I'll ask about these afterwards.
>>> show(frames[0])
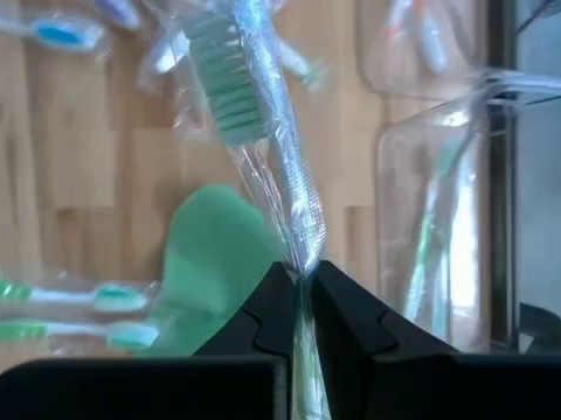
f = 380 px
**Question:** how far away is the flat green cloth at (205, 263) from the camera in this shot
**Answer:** Roughly 253 millimetres.

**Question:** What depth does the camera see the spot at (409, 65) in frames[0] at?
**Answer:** Approximately 340 millimetres.

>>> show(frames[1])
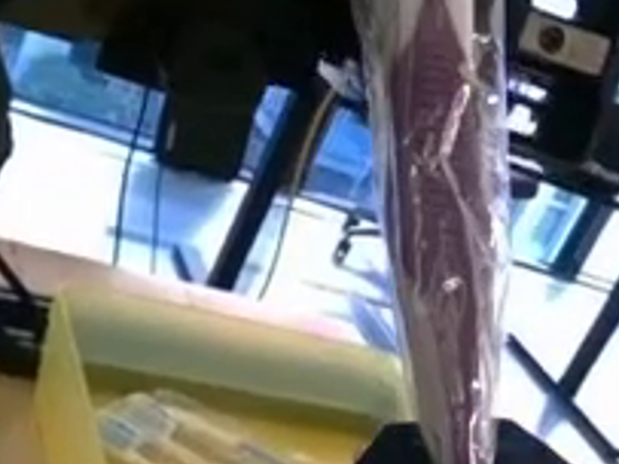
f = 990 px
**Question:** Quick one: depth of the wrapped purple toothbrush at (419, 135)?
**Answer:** 103 millimetres, roughly.

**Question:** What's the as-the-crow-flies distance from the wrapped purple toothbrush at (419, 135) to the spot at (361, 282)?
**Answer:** approx 3466 millimetres

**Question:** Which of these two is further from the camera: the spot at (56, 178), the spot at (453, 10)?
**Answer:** The spot at (56, 178) is more distant.

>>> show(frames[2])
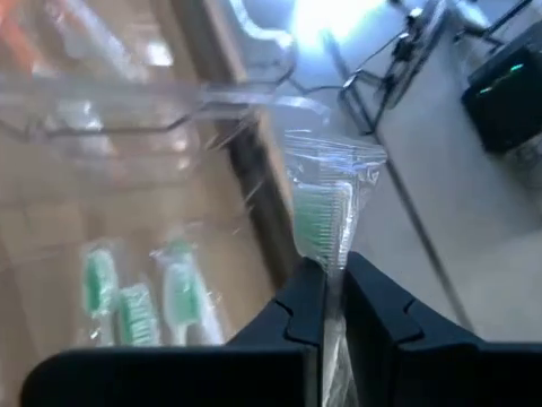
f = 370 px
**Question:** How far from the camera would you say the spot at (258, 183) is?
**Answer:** Around 242 millimetres.

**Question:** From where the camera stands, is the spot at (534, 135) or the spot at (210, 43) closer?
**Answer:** The nearer one is the spot at (210, 43).

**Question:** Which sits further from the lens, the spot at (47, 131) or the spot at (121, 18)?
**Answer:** The farther one is the spot at (121, 18).

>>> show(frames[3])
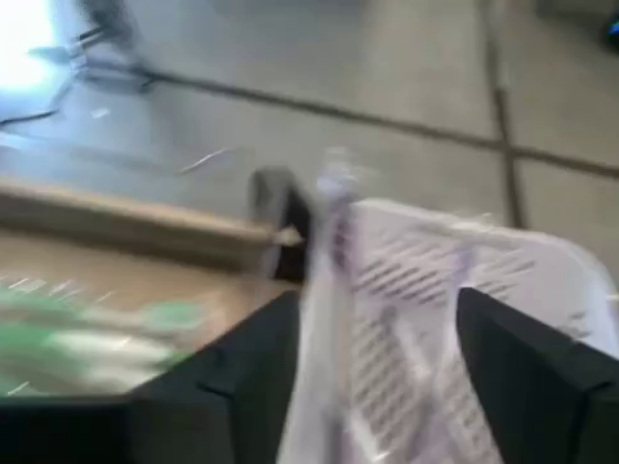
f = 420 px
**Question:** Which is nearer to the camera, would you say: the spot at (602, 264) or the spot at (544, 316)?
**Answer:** the spot at (544, 316)

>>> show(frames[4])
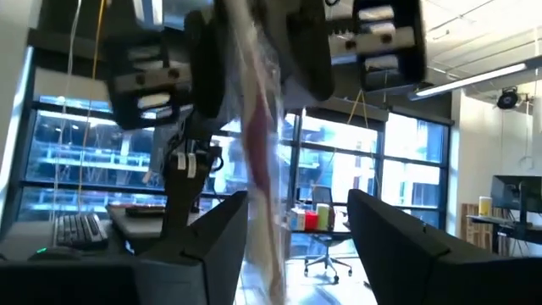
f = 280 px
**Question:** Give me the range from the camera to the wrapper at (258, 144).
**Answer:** Depth: 128 millimetres.

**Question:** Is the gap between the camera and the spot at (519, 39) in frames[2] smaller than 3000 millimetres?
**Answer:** yes

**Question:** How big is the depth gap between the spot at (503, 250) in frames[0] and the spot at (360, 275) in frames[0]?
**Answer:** About 72 millimetres.

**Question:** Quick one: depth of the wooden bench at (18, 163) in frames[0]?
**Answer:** Maybe 211 millimetres.

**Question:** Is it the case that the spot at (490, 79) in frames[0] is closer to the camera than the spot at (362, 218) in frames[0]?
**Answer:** no

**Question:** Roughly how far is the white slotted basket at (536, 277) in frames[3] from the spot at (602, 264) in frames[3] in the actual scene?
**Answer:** Somewhere around 1504 millimetres.

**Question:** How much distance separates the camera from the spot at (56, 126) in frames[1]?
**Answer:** Its depth is about 3544 millimetres.

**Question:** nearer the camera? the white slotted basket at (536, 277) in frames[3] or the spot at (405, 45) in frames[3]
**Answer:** I'd say the white slotted basket at (536, 277) in frames[3].

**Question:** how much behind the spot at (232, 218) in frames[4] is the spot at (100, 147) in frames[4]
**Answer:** The spot at (100, 147) in frames[4] is farther by 3016 millimetres.

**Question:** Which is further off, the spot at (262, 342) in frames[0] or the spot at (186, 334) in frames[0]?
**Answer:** The more distant is the spot at (186, 334) in frames[0].

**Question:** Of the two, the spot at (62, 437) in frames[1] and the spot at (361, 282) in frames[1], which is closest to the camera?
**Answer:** I'd say the spot at (62, 437) in frames[1].

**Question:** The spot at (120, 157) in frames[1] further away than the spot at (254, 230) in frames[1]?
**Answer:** yes

